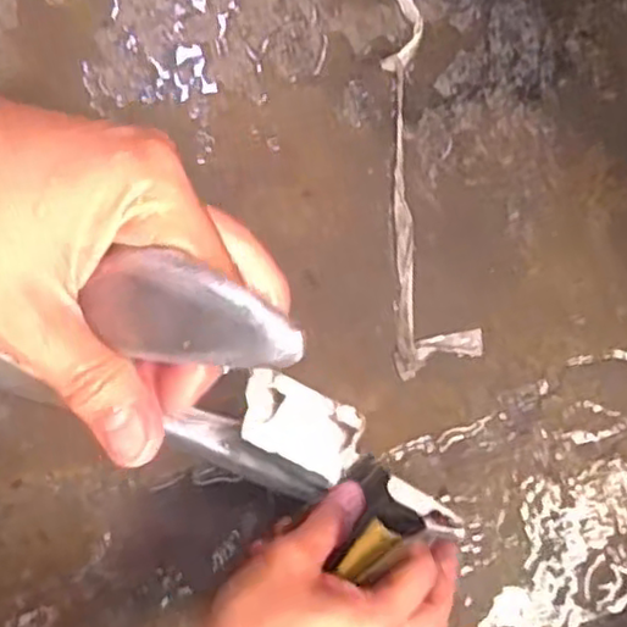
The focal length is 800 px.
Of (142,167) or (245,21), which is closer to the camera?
(142,167)

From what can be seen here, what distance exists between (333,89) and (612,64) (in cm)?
21.2

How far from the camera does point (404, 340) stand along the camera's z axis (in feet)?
1.795

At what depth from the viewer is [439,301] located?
558 millimetres

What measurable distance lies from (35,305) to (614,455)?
0.425 meters

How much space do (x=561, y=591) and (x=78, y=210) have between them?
42.7 centimetres

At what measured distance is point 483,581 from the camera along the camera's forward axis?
0.525 meters

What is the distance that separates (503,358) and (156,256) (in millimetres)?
358

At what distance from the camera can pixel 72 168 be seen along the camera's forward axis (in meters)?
0.238

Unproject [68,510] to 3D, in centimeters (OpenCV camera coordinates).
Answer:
(-16.0, 12.8, 53.2)

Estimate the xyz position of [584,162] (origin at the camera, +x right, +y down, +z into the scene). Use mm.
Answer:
(198, -110, 581)

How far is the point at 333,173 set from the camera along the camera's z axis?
577 millimetres

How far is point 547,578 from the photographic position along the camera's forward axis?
53.0 centimetres

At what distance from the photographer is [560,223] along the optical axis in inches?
22.50

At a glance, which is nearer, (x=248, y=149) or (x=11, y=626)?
(x=11, y=626)

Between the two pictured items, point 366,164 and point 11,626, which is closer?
point 11,626

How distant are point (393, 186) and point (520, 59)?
0.469 feet

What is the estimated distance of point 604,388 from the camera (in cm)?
55.1

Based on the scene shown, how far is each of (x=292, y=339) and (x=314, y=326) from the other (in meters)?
0.325

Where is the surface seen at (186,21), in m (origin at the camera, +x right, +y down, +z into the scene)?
(-0.098, -0.224, 0.601)

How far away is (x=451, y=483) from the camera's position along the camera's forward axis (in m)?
0.536

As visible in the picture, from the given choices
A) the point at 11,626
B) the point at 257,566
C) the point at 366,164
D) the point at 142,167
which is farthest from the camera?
the point at 366,164

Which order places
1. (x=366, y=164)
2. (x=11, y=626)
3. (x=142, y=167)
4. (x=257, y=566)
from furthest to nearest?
(x=366, y=164)
(x=11, y=626)
(x=257, y=566)
(x=142, y=167)
